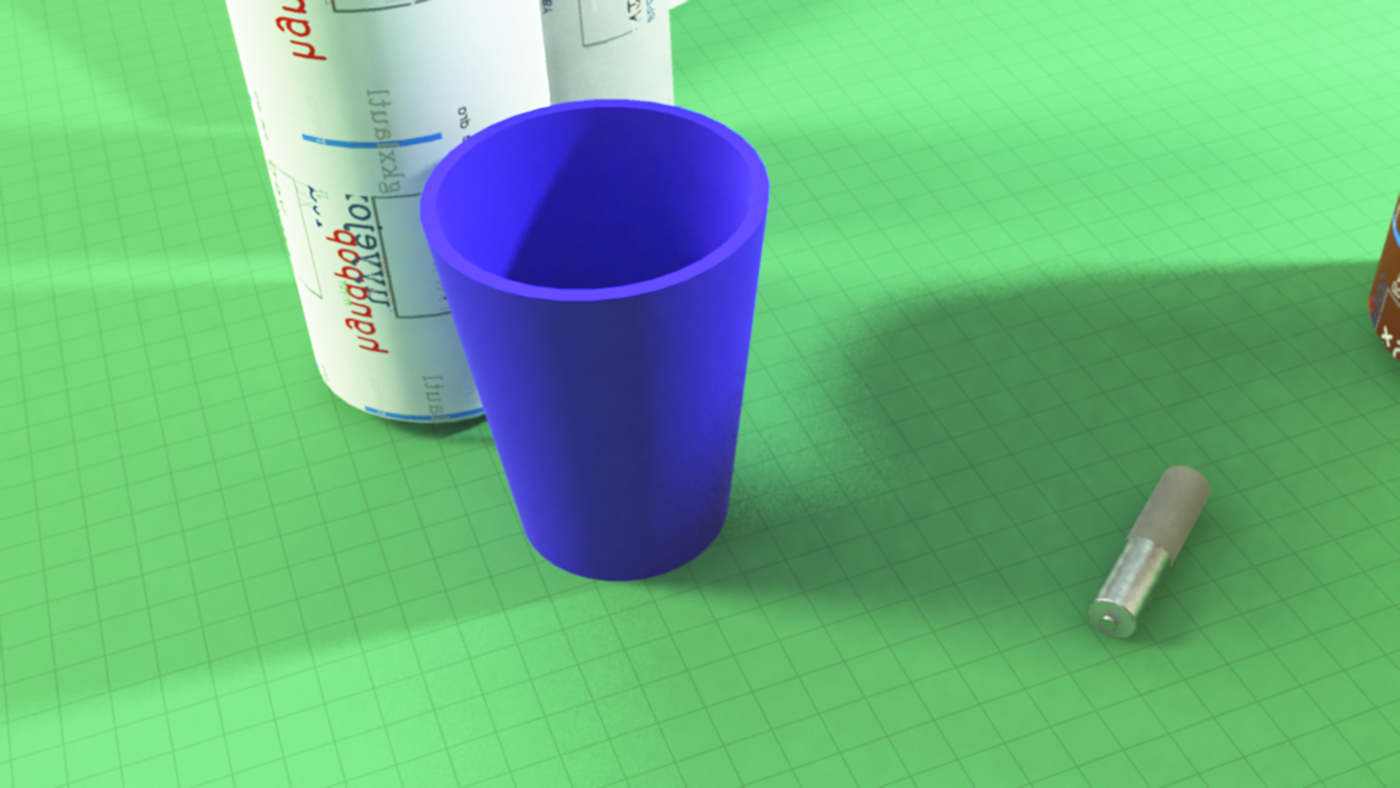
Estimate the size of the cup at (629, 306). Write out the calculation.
Real span ≈ 9.7 cm
Endpoints: (562, 103), (709, 545)
Apparent span = √((709 − 562)² + (545 − 103)²) = 466 px
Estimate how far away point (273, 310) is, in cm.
42.4
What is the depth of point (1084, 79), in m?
0.49
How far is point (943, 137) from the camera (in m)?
0.47
